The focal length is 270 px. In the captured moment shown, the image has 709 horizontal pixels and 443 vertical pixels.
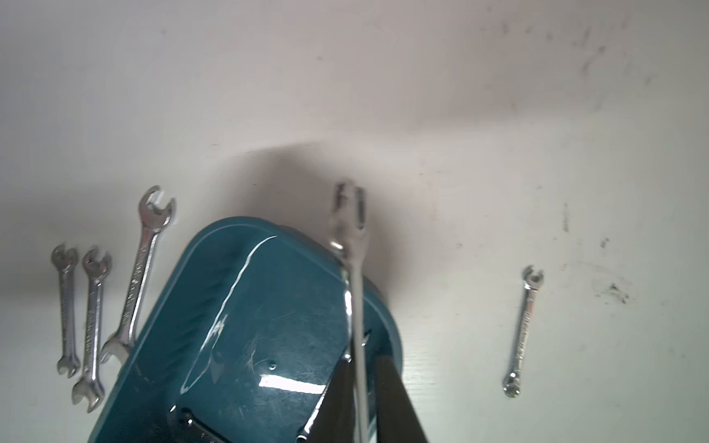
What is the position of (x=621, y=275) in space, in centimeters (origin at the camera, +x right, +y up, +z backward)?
(21.1, -4.0, -21.0)

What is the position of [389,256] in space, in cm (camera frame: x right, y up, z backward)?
(3.1, -2.8, -23.5)

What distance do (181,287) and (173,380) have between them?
116 mm

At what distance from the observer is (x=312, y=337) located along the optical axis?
246 millimetres

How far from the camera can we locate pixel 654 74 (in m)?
0.199

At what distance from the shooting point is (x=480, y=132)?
8.62 inches

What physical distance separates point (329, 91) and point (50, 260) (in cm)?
32.0

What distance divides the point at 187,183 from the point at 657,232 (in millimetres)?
395

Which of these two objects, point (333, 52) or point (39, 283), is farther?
point (39, 283)

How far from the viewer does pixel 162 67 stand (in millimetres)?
255

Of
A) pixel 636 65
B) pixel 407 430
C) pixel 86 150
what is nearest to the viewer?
pixel 407 430

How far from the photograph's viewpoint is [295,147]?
0.241 meters

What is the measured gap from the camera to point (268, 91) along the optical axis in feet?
0.794

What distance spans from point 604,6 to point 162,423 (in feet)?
1.637

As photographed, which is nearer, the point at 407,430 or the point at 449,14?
the point at 407,430

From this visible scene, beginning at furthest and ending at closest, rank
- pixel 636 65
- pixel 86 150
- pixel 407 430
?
pixel 86 150 > pixel 636 65 > pixel 407 430

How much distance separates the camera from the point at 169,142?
25.8cm

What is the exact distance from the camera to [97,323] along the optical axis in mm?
280

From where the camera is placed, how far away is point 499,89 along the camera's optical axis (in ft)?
0.706

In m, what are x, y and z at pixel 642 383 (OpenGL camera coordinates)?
(0.228, -0.119, -0.212)

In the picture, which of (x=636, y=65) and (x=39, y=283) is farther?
(x=39, y=283)

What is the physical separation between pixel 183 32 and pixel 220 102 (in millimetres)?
70

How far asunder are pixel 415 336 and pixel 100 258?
309 mm
